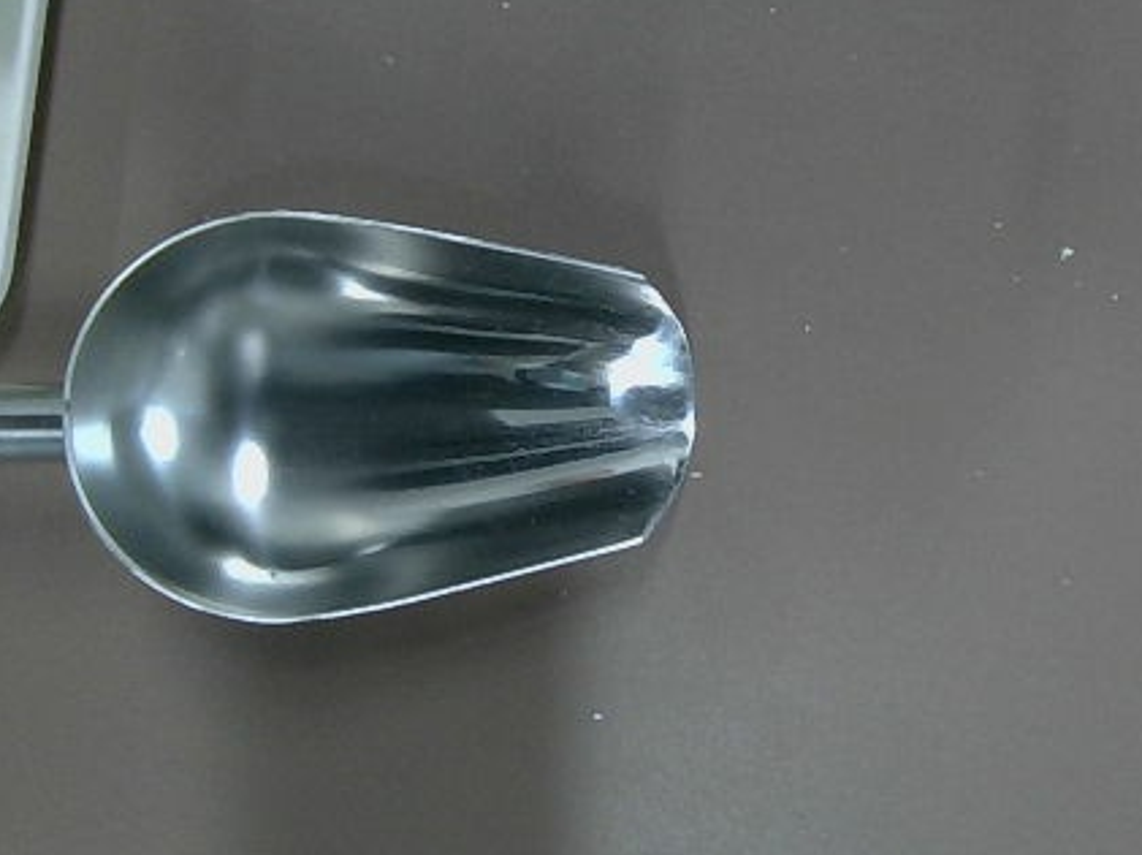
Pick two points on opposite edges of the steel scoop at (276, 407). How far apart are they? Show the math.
Real size ≈ 10.1 cm
Edges: (276, 213), (276, 620)
Size in the image = 620 - 213 = 407 px
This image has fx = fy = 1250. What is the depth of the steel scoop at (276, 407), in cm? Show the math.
Distance = focal length × real size / size in the image = 1250 × 10.1 / 407 = 31.0 cm
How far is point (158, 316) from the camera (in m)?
0.298
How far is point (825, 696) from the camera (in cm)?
34.1
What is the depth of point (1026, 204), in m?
0.331
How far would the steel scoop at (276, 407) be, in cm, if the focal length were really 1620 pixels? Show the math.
Distance = focal length × real size / size in the image = 1620 × 10.1 / 407 = 40.2 cm
